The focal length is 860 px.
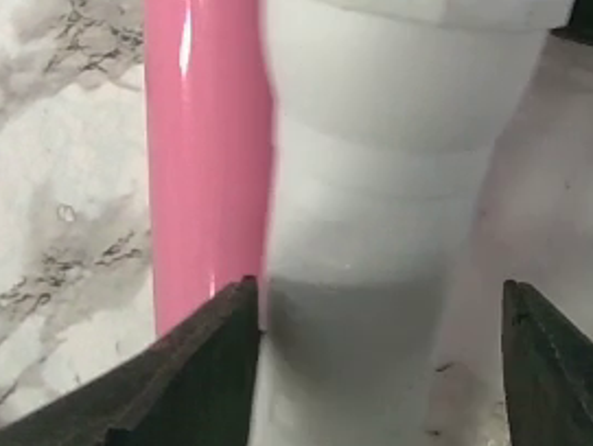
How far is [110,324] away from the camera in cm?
24.4

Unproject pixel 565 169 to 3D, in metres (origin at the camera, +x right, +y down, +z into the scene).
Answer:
(0.057, -0.011, 0.177)

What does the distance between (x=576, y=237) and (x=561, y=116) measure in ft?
0.085

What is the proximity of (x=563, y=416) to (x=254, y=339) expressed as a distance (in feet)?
0.217

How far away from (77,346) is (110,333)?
0.042ft

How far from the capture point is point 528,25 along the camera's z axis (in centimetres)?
11.7

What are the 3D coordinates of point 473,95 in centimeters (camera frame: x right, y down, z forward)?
(2.6, -1.9, 12.3)

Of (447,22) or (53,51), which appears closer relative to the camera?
(447,22)

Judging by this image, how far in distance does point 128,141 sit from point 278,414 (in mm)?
100

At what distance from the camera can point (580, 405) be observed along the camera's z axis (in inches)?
3.42

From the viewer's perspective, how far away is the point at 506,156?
0.184m

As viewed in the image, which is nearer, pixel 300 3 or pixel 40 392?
pixel 300 3

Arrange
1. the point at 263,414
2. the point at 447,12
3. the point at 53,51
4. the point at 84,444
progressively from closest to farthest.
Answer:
the point at 84,444, the point at 447,12, the point at 263,414, the point at 53,51

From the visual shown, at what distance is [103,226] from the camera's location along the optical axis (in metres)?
0.241

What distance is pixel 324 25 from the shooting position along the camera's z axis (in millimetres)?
120

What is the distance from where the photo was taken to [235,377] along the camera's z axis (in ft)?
0.424

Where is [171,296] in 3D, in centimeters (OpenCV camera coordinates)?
(-2.7, 1.6, 19.6)

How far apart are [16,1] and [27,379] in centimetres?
10.8

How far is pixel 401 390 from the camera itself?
0.522 feet

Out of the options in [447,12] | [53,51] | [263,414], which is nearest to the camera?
[447,12]

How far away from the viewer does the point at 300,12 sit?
0.400 ft

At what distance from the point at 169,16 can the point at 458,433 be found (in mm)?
113

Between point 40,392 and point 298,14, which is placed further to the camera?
point 40,392
